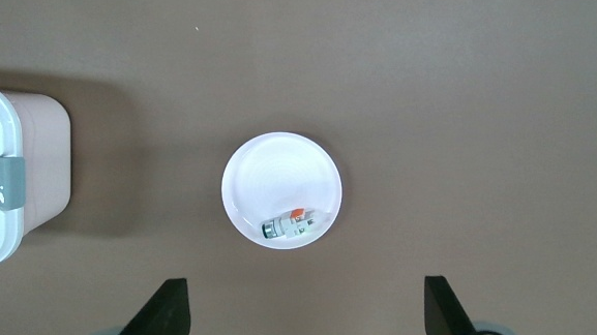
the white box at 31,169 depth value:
519 mm.
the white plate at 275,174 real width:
185 mm.
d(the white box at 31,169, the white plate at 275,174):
323 mm.
